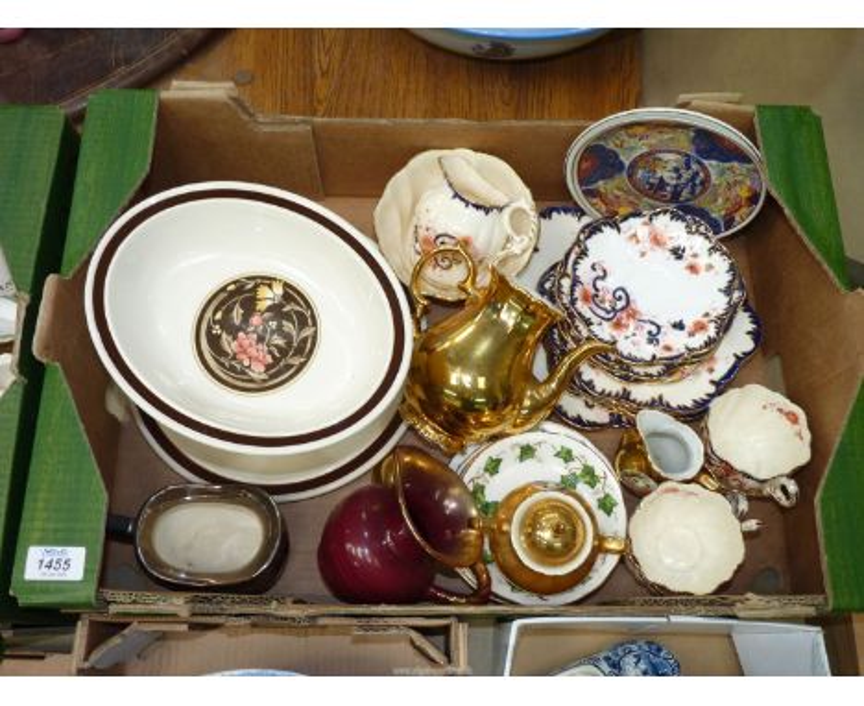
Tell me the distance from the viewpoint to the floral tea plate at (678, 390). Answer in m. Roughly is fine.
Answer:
1.14 m
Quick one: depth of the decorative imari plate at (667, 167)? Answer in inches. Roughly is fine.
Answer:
46 in
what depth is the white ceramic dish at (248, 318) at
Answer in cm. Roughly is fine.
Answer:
110 cm
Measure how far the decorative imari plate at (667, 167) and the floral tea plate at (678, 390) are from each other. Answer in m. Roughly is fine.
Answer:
0.18 m
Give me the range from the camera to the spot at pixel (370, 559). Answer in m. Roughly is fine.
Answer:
1.02 m
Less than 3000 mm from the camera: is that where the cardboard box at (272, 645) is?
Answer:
yes
